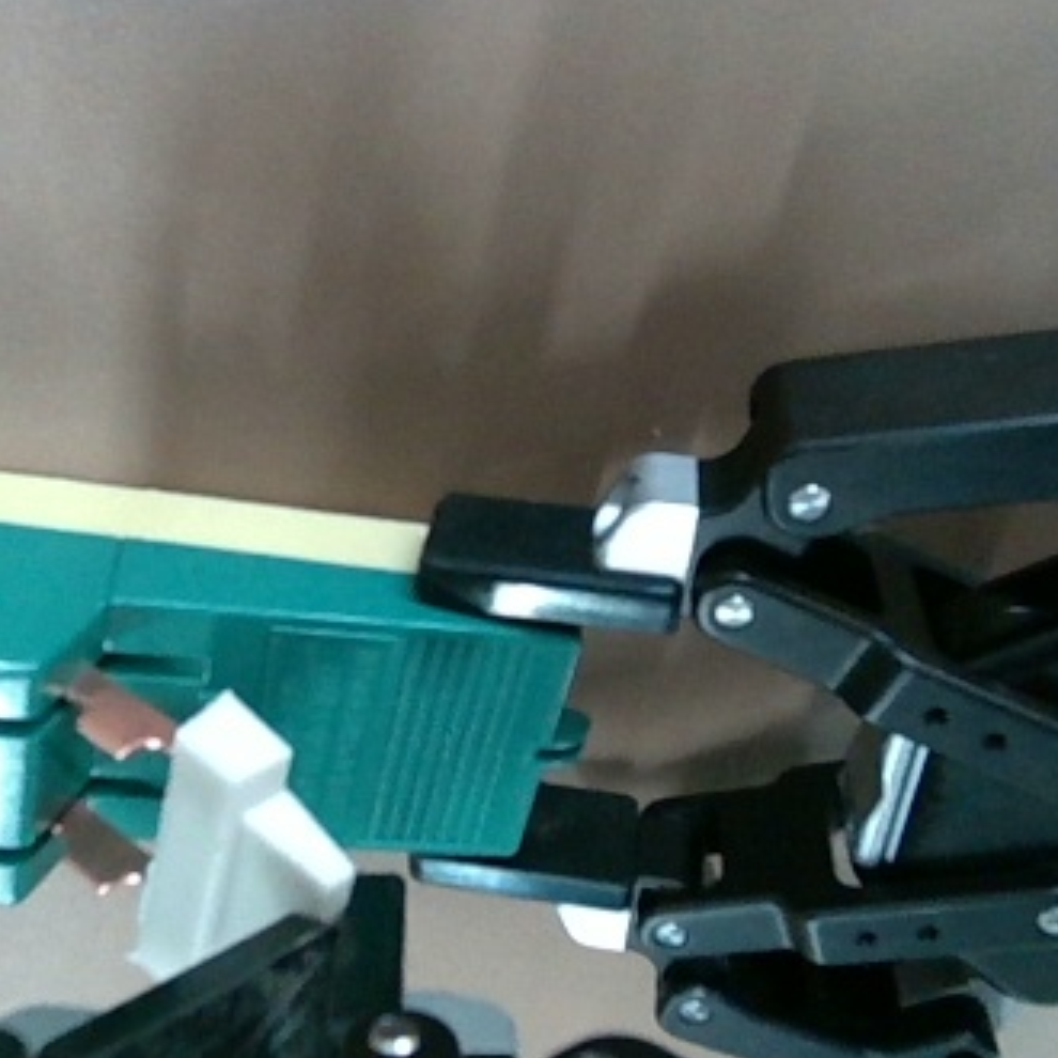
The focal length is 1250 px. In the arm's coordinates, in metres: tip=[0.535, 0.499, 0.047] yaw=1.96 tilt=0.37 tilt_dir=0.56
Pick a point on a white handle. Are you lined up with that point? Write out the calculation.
White handle: pixel (229, 831)
Spot straight below the gripper: (329, 821)
Error right in the image ~ -0.012 m
Error up in the image ~ 0.024 m
Image right, in the arm's axes = (cos(yaw), sin(yaw)) = (cos(1.96), sin(1.96)) = (-0.379, 0.925)
Image up, in the arm's axes = (-sin(yaw), cos(yaw)) = (-0.925, -0.379)
Move = error right * image right + error up * image up = -0.012 * (-0.379, 0.925) + 0.024 * (-0.925, -0.379) = (-0.018, -0.020) m
Goal = tip + move = (0.535, 0.499) + (-0.018, -0.020) = (0.517, 0.479) m
Length of the move = sqrt((-0.018)**2 + (-0.020)**2) = 0.027 m
Lined up (within 0.02 m)? 0.027 >= 0.02, so no
